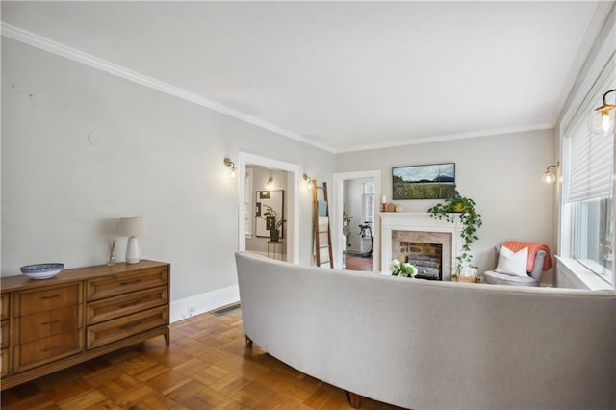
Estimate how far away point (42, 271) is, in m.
2.07
